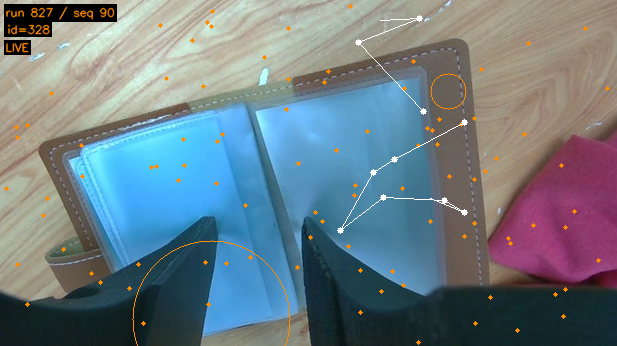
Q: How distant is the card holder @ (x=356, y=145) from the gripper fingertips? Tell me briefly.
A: Close to 51mm.
